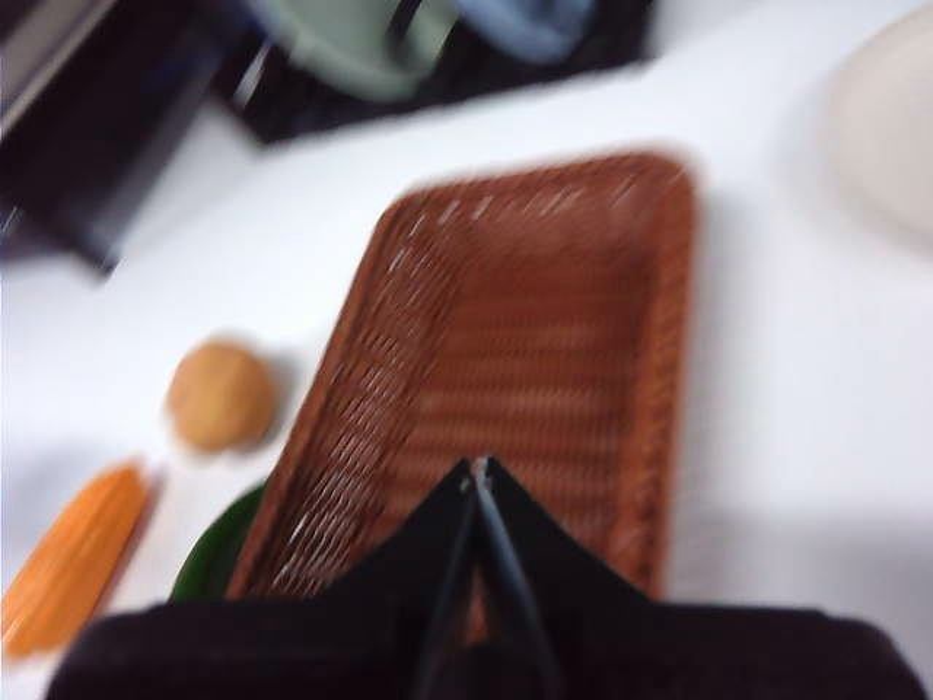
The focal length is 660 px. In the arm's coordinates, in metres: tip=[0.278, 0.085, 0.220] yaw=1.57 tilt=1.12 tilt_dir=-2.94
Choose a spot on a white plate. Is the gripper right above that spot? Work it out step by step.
White plate: at (882, 98)
Where the gripper would land: below the image
Error right in the image: about 0.179 m
Error up in the image: about 0.285 m
Image right, in the arm's axes = (cos(yaw), sin(yaw)) = (cos(1.57), sin(1.57)) = (0.001, 1.000)
Image up, in the arm's axes = (-sin(yaw), cos(yaw)) = (-1.000, 0.001)
Move = error right * image right + error up * image up = 0.179 * (0.001, 1.000) + 0.285 * (-1.000, 0.001) = (-0.285, 0.179) m
Target = tip + move = (0.278, 0.085) + (-0.285, 0.179) = (-0.007, 0.264) m
Distance to move = sqrt((-0.285)^2 + 0.179^2) = 0.337 m
Lined up (within 0.02 m)? 0.337 >= 0.02, so no
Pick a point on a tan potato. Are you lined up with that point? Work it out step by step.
Tan potato: at (222, 393)
Where the gripper would land: below the image
Error right in the image: about -0.228 m
Error up in the image: about 0.187 m
Image right, in the arm's axes = (cos(yaw), sin(yaw)) = (cos(1.57), sin(1.57)) = (0.001, 1.000)
Image up, in the arm's axes = (-sin(yaw), cos(yaw)) = (-1.000, 0.001)
Move = error right * image right + error up * image up = -0.228 * (0.001, 1.000) + 0.187 * (-1.000, 0.001) = (-0.187, -0.228) m
Target = tip + move = (0.278, 0.085) + (-0.187, -0.228) = (0.091, -0.143) m
Distance to move = sqrt((-0.187)^2 + (-0.228)^2) = 0.295 m
Lined up (within 0.02 m)? 0.295 >= 0.02, so no
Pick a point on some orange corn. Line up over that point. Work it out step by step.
Orange corn: at (50, 598)
Where the gripper would land: below the image
Error right in the image: about -0.352 m
Error up in the image: about 0.087 m
Image right, in the arm's axes = (cos(yaw), sin(yaw)) = (cos(1.57), sin(1.57)) = (0.001, 1.000)
Image up, in the arm's axes = (-sin(yaw), cos(yaw)) = (-1.000, 0.001)
Move = error right * image right + error up * image up = -0.352 * (0.001, 1.000) + 0.087 * (-1.000, 0.001) = (-0.087, -0.352) m
Target = tip + move = (0.278, 0.085) + (-0.087, -0.352) = (0.191, -0.267) m
Distance to move = sqrt((-0.087)^2 + (-0.352)^2) = 0.363 m
Lined up before the move (within 0.02 m)? 0.363 >= 0.02, so no
